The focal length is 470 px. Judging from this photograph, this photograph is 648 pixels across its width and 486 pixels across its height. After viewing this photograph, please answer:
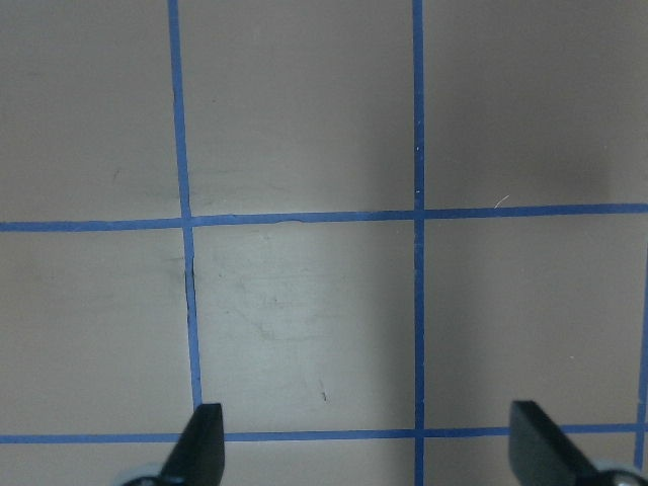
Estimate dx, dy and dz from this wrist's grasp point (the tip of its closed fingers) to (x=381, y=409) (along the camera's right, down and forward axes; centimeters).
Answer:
(4.6, 12.4, 35.0)

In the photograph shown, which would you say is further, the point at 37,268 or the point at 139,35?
the point at 37,268

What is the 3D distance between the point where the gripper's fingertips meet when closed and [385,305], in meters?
0.34

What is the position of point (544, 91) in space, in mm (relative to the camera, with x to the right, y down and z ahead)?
(216, -151, 468)

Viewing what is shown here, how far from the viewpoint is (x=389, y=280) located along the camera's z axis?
493 mm

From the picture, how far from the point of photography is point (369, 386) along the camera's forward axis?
1.665 feet

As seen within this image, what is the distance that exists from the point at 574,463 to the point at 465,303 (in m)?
0.39

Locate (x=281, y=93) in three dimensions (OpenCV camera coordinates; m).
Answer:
(-0.047, -0.149, 0.471)

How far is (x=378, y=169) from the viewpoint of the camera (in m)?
0.48

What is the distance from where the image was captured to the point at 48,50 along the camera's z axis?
469 millimetres

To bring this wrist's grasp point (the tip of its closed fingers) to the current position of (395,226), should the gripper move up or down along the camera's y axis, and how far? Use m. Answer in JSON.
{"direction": "up", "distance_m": 0.075}

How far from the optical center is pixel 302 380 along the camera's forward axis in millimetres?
508

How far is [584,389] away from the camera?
0.50 m

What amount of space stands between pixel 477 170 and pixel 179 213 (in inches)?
12.20

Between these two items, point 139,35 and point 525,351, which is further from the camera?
point 525,351

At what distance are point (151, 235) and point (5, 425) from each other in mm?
275

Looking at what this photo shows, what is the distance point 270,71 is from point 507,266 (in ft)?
1.03

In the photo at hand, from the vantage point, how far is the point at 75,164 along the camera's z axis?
0.48 m

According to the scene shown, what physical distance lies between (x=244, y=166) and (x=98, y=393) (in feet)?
0.97

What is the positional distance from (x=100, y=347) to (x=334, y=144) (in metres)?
0.33

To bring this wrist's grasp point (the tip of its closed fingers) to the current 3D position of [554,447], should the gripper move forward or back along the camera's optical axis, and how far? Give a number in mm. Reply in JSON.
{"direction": "back", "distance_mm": 43}

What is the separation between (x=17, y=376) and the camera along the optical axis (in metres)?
0.51

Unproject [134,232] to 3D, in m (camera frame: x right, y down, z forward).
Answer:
(-0.203, -0.010, 0.490)

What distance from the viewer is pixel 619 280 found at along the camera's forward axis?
1.607 feet
